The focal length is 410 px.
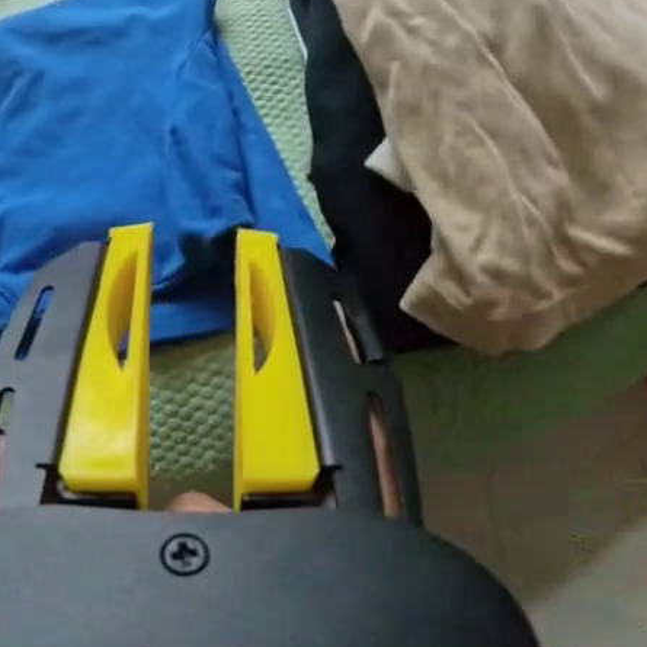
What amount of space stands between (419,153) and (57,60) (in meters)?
0.297

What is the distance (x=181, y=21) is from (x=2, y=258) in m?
0.220

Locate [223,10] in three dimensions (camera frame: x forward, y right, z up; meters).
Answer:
(0.265, -0.069, 0.257)

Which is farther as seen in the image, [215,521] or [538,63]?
[538,63]

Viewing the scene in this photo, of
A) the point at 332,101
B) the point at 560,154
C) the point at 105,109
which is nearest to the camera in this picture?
the point at 560,154

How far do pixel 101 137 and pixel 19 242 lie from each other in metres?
0.091

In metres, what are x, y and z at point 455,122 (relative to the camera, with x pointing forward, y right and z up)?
(0.150, 0.057, 0.076)

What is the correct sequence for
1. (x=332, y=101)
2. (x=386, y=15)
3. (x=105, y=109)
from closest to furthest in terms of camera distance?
(x=386, y=15) → (x=332, y=101) → (x=105, y=109)

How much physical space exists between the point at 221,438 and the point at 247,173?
0.477ft

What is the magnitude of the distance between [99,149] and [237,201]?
11.7cm

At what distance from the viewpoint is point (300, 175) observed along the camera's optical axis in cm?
23.9

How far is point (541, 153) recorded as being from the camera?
0.162 m

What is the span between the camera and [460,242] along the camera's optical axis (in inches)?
6.06

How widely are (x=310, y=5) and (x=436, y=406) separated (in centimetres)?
26.5

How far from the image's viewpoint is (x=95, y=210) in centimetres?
21.0

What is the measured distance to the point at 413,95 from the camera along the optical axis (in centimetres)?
15.0

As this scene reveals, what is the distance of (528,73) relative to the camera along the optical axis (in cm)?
15.5

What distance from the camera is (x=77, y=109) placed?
0.224 metres

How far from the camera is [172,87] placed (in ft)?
0.748

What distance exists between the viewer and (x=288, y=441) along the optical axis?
72 mm

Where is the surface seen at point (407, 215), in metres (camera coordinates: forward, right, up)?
(0.186, 0.040, 0.048)

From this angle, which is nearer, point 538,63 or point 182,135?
point 538,63

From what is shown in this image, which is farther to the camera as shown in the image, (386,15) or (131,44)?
(131,44)
